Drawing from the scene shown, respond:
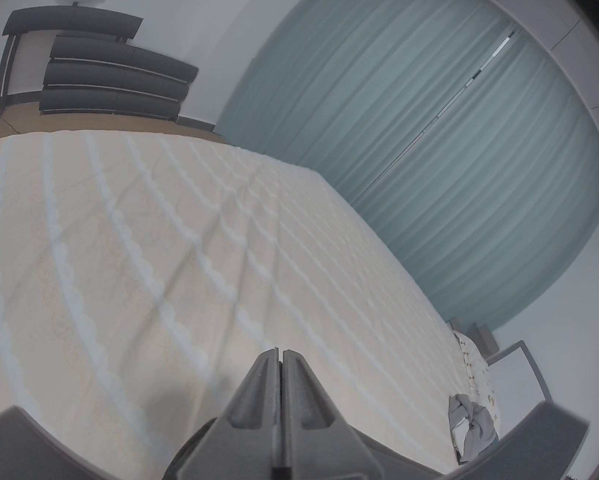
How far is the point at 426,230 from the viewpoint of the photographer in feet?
4.28

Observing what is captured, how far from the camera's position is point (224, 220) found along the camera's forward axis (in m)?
0.31

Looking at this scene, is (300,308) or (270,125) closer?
(300,308)

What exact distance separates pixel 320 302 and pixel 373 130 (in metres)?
1.45

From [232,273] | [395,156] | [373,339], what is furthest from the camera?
[395,156]

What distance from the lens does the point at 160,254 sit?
187mm

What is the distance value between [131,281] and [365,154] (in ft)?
5.08

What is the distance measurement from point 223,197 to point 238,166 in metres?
0.19

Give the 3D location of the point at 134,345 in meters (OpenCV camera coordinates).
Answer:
(-0.139, 0.088, 0.111)

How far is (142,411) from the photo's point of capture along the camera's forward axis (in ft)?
0.27

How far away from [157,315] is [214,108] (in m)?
2.38

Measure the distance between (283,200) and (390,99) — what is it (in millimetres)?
1355

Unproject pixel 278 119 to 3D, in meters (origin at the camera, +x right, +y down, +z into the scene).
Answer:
(-0.171, -1.092, 1.582)

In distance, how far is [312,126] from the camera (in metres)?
1.47

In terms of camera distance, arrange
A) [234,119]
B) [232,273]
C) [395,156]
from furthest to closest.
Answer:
1. [234,119]
2. [395,156]
3. [232,273]

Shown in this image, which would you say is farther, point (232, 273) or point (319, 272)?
point (319, 272)

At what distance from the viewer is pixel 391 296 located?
60.0cm

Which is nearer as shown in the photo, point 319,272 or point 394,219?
point 319,272

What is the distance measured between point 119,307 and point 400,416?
0.47 meters

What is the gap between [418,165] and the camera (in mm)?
1236

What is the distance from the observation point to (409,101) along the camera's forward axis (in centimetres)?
113.9

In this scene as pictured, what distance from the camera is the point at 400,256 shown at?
1.41 metres

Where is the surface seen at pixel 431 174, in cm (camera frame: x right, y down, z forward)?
(95.3, -47.8, 121.2)
